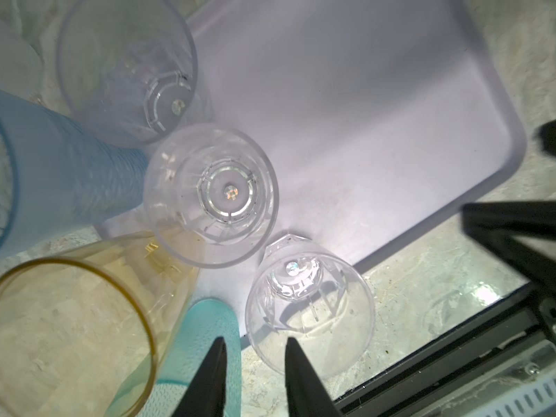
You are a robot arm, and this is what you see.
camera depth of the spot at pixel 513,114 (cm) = 23
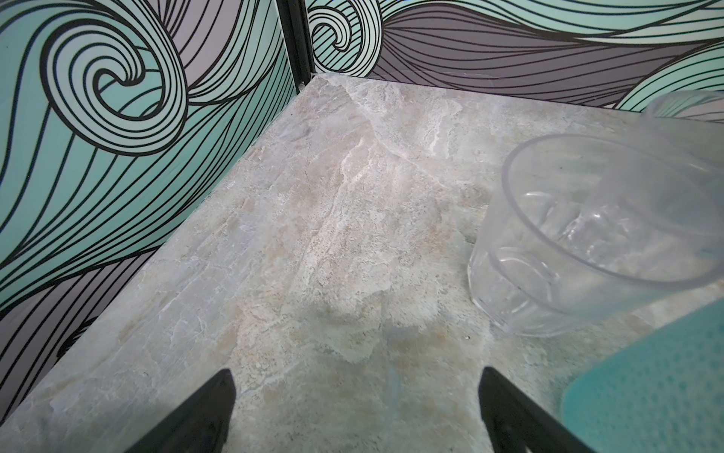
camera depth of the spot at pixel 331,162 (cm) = 27
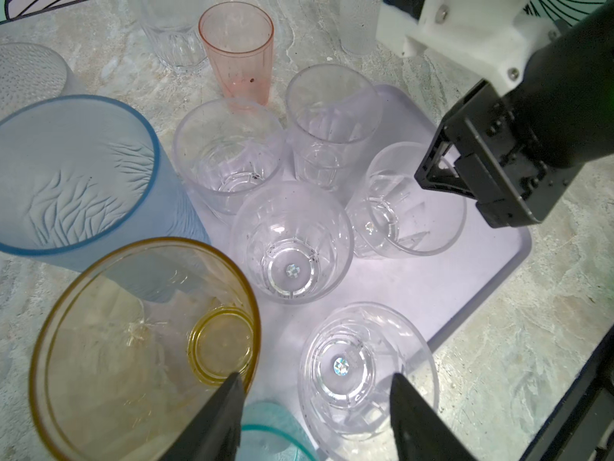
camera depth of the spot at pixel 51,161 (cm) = 15
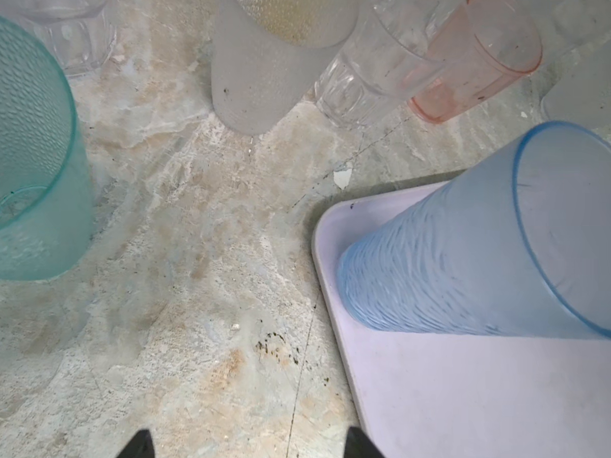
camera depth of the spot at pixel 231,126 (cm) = 25
